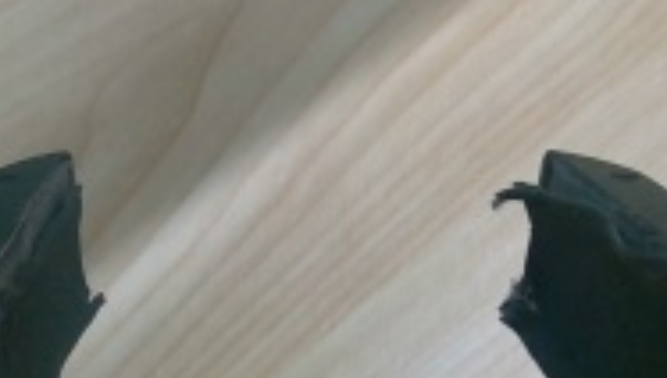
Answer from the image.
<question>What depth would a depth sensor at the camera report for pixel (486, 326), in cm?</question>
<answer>Approx. 19.6 cm</answer>
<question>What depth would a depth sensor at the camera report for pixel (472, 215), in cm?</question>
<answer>Approx. 20.3 cm</answer>
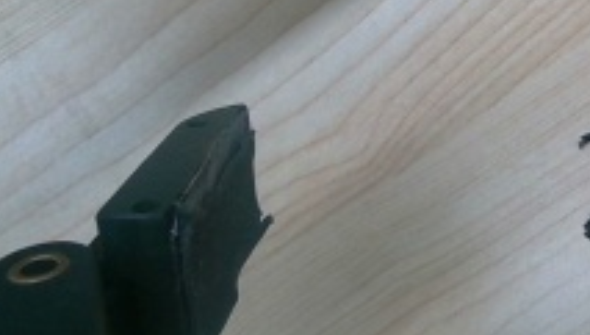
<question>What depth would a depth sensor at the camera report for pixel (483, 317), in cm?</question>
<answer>Approx. 15.3 cm</answer>
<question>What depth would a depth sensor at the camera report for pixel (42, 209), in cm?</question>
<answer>Approx. 17.0 cm</answer>
